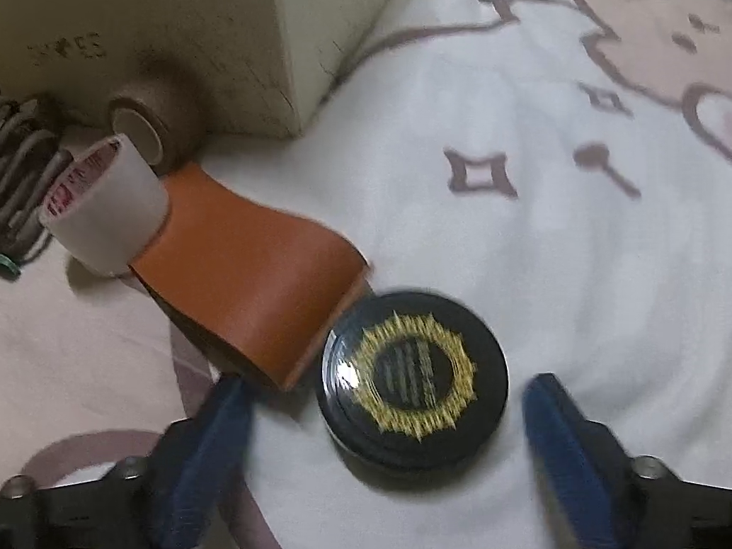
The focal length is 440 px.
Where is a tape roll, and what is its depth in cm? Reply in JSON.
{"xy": [103, 202], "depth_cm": 11.3}
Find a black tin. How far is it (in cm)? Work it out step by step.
Position in the image: (413, 379)
Edge pixels: (321, 363), (507, 400)
Apparent size = √((507 - 321)² + (400 - 363)²) = 190 px
Physical size ≈ 4.6 cm
Depth = focal length × physical size / apparent size = 440 × 4.6 / 190 = 10.7 cm
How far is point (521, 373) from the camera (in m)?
0.12
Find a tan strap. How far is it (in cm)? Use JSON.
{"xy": [251, 280], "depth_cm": 11.2}
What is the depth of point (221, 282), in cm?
11.4
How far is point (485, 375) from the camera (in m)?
0.10
